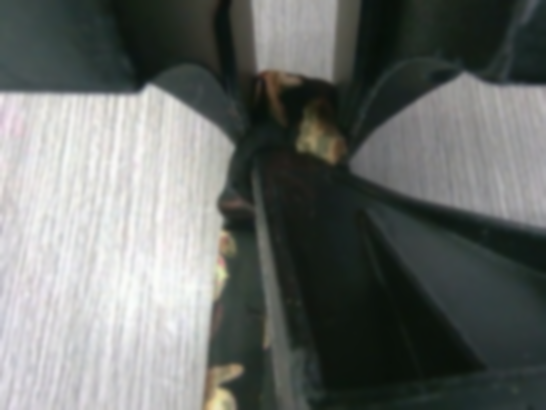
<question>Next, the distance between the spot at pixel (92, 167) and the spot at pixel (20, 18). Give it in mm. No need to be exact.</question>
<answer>It's about 130 mm.</answer>
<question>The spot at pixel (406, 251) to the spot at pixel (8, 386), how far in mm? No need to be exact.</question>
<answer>Somewhere around 136 mm.</answer>
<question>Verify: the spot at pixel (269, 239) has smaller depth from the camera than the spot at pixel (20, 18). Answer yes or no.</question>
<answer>No.</answer>
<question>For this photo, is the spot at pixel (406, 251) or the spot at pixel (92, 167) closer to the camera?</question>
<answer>The spot at pixel (406, 251), it seems.</answer>
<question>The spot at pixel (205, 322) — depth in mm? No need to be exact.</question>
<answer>Roughly 136 mm from the viewpoint.</answer>
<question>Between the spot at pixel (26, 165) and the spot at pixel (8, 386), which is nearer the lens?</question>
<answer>The spot at pixel (8, 386) is the nearer one.</answer>
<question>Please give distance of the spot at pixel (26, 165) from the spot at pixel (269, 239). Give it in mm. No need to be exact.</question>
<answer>About 125 mm.</answer>
